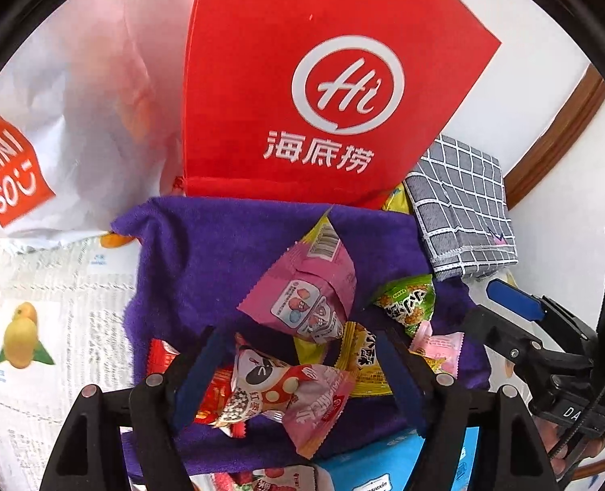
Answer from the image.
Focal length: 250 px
Input: Is the green packet @ (408, 303) nearer the camera than point (141, 231), or is it the reverse? Use a full sentence.
Output: Measured from the camera, the closer of the green packet @ (408, 303) and point (141, 231) is point (141, 231).
Input: Is the folded grey checked cloth @ (460, 214) nearer the camera than the large pink packet @ (307, 291), or is it the reverse? Use a full sentence.
Output: Measured from the camera, the closer of the folded grey checked cloth @ (460, 214) and the large pink packet @ (307, 291) is the large pink packet.
Input: Is the red packet @ (215, 392) nearer the camera than the purple towel @ (206, 243), or is it the reverse? Use a full sentence.
Output: Measured from the camera, the closer of the red packet @ (215, 392) and the purple towel @ (206, 243) is the red packet.
Input: Is point (142, 291) nearer the camera than point (333, 406), or is it the reverse? Use a full sentence.
Output: Measured from the camera, the closer of point (142, 291) and point (333, 406) is point (333, 406).
Input: Is the red paper bag @ (303, 106) nearer the camera than point (198, 357), or is it the reverse? Use a full sentence.
Output: Measured from the camera, the closer of the red paper bag @ (303, 106) and point (198, 357) is point (198, 357).
